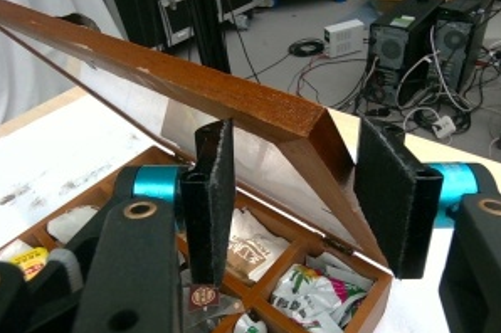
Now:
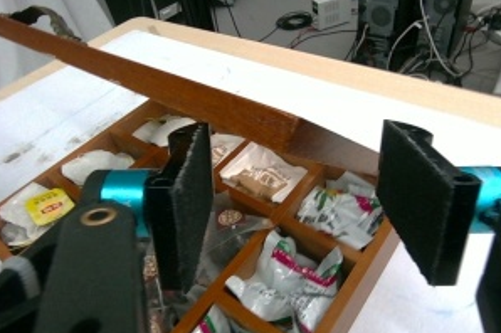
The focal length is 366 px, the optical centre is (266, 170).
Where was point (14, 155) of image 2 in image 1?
[9, 197]
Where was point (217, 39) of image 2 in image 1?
hidden
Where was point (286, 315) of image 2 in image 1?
out of view
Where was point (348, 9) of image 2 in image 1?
[360, 38]
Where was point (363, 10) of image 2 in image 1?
[374, 43]
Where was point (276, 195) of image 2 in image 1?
[253, 273]
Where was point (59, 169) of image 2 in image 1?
[45, 225]
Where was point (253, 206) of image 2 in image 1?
[228, 283]
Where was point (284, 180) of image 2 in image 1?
[263, 255]
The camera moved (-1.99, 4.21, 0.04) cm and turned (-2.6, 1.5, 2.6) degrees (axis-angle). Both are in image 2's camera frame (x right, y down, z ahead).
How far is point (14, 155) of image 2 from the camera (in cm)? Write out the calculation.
Match in image 1: (9, 197)
Lens distortion: small
With the camera's turn undone = (9, 197) rotated by (2.6, -1.5, -2.6) degrees = (-4, 193)
Disparity in y = 193 - 155 = 38 px
Pixels from centre = 193 - 170 = 23 px
Depth = (focal length * move down - pixels from centre * move ahead) / disparity = (366 * 4.21 - 23 * 0.04) / 38 = (1540.86 - 0.92) / 38 = 1539.94 / 38 = 40.5 cm
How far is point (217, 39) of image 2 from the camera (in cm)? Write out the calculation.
Match in image 1: hidden, so can't triangulate
Estimated depth ≈ 58.0 cm
